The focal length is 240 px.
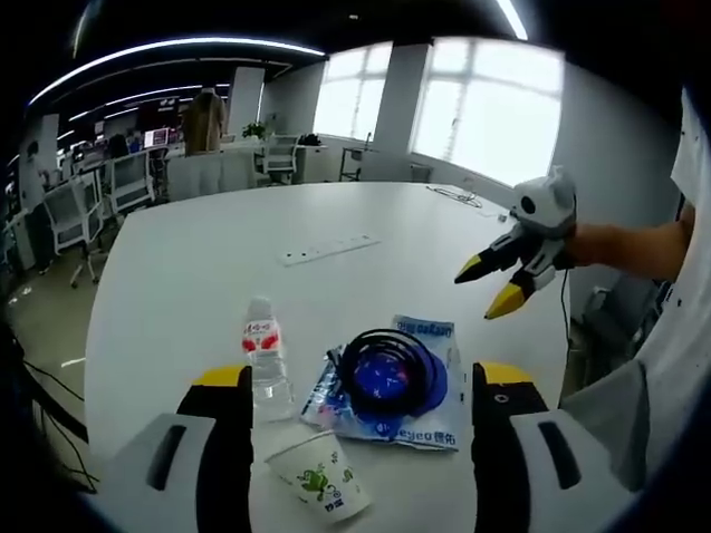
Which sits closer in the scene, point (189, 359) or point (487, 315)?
point (487, 315)

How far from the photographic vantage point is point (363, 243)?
61.3cm

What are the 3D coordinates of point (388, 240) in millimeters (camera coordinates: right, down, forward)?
(94, -74, 655)

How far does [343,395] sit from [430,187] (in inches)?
63.06

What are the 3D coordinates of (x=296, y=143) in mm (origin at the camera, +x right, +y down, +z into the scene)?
(-849, -1739, 2935)

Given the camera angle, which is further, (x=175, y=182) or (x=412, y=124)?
(x=412, y=124)

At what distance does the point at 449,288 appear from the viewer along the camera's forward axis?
0.50 metres

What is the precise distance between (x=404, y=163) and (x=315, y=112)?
3.28 metres

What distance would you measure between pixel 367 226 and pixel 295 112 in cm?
515.0

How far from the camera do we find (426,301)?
44.5cm

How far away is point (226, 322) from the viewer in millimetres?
316

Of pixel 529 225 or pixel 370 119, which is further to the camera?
pixel 370 119

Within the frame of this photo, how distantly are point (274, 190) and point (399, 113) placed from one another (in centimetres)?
256.8

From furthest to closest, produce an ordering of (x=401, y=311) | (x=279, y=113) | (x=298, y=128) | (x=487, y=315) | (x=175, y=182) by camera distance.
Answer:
1. (x=279, y=113)
2. (x=298, y=128)
3. (x=175, y=182)
4. (x=401, y=311)
5. (x=487, y=315)

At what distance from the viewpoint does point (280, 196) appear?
85.7cm

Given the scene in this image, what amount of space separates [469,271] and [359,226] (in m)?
0.47

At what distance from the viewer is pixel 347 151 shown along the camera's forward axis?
123.50 inches

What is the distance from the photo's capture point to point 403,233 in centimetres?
71.7

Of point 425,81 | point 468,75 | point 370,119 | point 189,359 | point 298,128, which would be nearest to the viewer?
point 189,359

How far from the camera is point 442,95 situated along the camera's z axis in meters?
2.15

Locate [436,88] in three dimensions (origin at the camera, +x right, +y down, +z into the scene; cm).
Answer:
(98.9, -220.3, 216.5)

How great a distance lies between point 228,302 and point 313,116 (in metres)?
4.81

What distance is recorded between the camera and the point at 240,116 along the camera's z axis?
4.20 m
